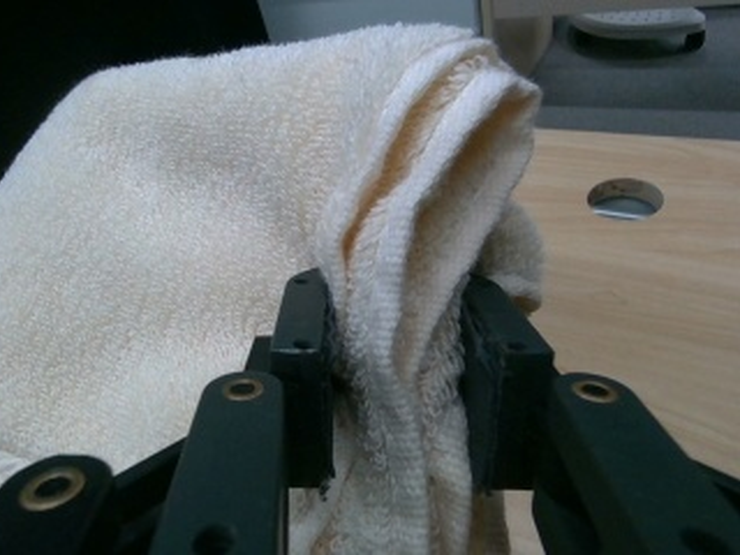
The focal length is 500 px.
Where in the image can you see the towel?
(204,232)

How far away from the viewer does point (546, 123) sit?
1492 millimetres

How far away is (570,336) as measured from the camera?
0.998 ft

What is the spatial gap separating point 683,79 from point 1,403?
179.4cm

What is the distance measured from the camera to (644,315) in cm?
30.3

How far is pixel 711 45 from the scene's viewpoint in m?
1.569

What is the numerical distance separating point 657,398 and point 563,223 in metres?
0.147

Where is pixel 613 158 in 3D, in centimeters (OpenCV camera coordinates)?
(19.4, -9.5, 41.0)

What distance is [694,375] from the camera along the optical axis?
0.890ft

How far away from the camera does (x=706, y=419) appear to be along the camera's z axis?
25.5 cm

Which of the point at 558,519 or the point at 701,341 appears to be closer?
the point at 558,519

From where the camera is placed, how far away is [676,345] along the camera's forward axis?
0.936 feet

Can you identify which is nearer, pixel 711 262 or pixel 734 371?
pixel 734 371

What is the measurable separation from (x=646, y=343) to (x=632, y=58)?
1663 mm

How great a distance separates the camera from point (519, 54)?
157.1 centimetres

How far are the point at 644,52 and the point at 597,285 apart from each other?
166.3 cm

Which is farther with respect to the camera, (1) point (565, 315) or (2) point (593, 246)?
(2) point (593, 246)

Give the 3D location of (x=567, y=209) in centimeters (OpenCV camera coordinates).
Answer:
(14.7, -5.1, 38.2)
